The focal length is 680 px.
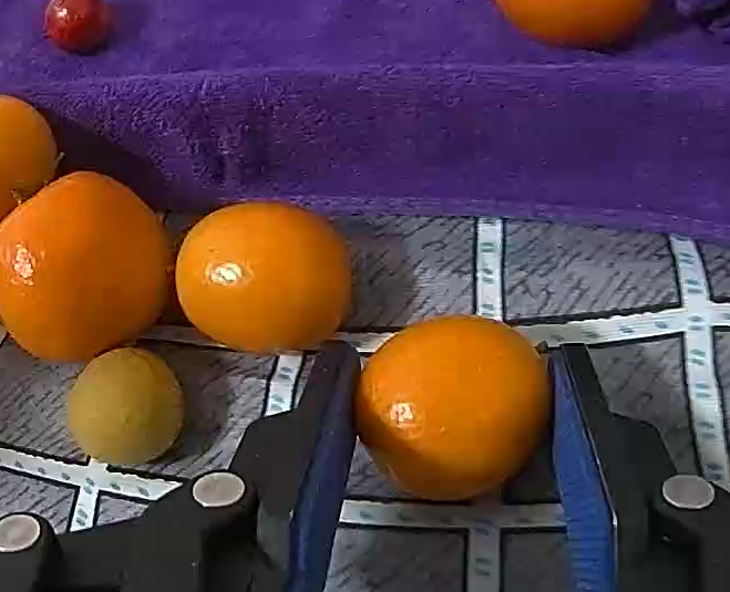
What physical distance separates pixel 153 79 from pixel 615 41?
0.11 m

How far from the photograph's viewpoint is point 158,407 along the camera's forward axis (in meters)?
0.13

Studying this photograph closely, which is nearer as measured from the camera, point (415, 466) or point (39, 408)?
point (415, 466)

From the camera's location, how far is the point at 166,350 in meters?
0.15

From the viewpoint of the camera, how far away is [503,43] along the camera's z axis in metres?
0.17

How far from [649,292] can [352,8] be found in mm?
122

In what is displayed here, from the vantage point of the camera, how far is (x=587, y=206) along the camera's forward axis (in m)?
0.14

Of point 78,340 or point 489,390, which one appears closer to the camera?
point 489,390

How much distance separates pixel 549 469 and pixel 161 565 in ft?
0.24

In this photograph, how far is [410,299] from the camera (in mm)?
146

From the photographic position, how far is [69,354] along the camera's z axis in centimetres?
13.6

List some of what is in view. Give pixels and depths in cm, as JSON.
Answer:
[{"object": "purple towel", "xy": [374, 13], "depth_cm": 18.7}]

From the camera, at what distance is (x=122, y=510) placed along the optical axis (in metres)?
0.14

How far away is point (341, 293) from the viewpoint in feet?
0.44

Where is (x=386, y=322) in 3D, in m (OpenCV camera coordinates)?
(0.004, 0.006, 0.145)

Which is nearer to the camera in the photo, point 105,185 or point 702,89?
point 702,89

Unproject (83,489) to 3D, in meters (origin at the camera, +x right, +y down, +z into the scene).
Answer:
(-0.063, 0.045, 0.140)
